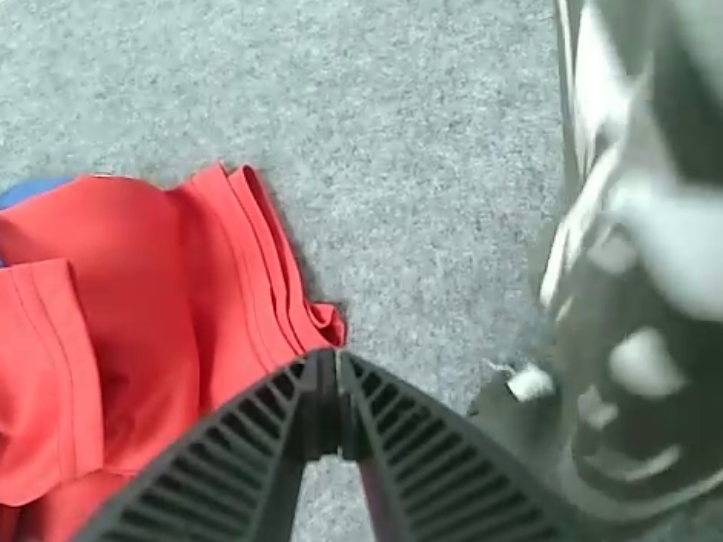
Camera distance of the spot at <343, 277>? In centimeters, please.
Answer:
about 34.1 centimeters
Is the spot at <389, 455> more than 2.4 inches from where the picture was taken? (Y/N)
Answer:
Y
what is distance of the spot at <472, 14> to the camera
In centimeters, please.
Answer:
about 38.5 centimeters
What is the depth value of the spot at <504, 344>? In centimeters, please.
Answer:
about 30.7 centimeters
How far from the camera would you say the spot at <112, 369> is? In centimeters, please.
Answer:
about 29.2 centimeters
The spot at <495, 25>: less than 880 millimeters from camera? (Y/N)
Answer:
Y
